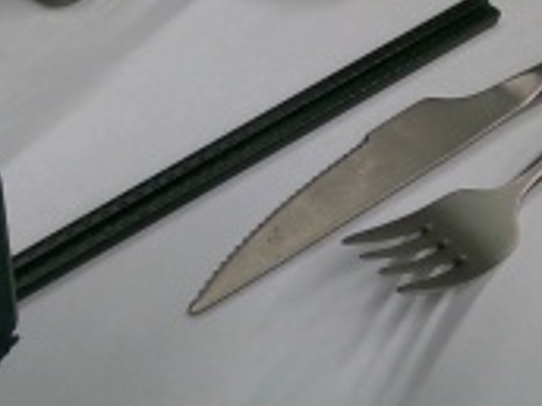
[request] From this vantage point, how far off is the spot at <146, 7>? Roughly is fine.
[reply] The depth is 23 cm.
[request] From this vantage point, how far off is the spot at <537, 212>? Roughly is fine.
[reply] The depth is 19 cm.
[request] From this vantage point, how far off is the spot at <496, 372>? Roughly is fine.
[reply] The depth is 16 cm.
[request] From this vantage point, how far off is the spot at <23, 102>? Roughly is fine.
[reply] The depth is 20 cm.
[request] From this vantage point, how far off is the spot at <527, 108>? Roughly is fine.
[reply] The depth is 21 cm.
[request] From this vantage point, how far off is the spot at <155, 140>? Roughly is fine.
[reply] The depth is 20 cm.
